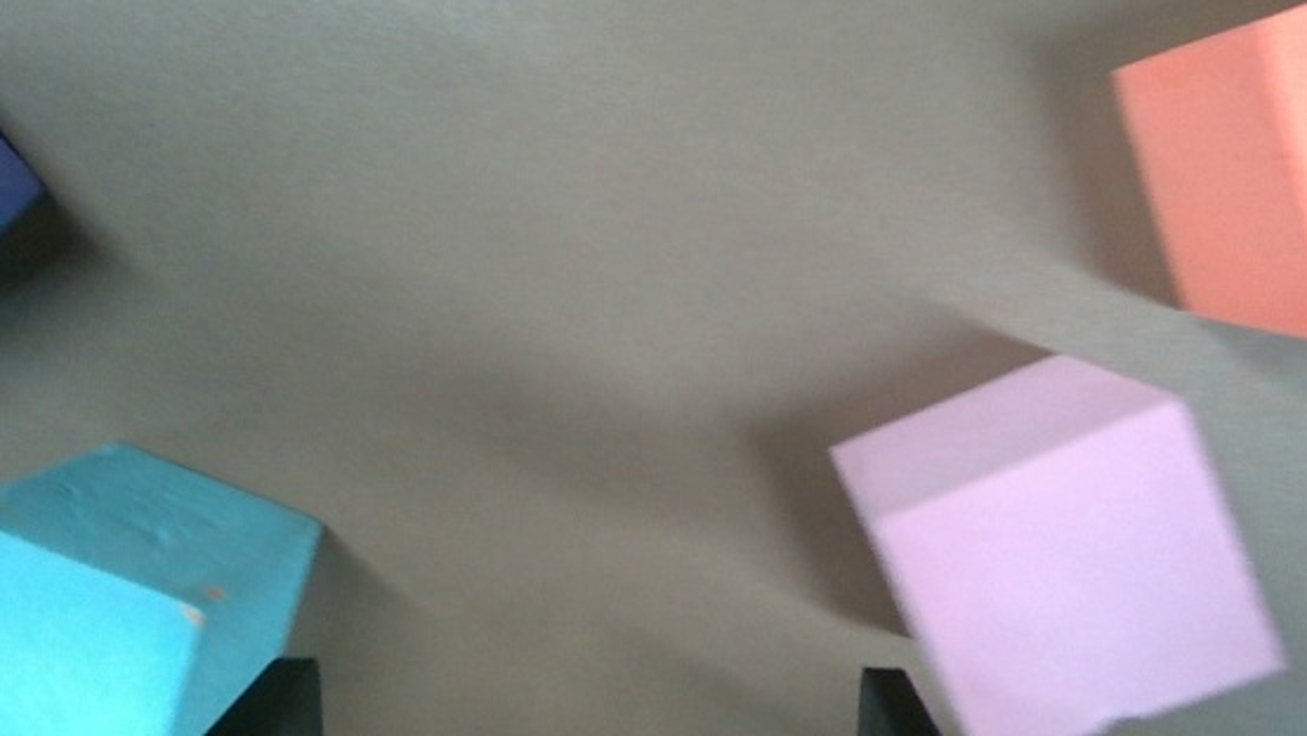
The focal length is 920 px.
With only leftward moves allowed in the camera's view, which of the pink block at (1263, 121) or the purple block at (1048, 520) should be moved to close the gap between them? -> the pink block
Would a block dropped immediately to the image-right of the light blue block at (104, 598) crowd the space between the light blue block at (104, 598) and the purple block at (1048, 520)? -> yes
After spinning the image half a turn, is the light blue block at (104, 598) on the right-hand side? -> yes
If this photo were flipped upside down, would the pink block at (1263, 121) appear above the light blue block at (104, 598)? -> no
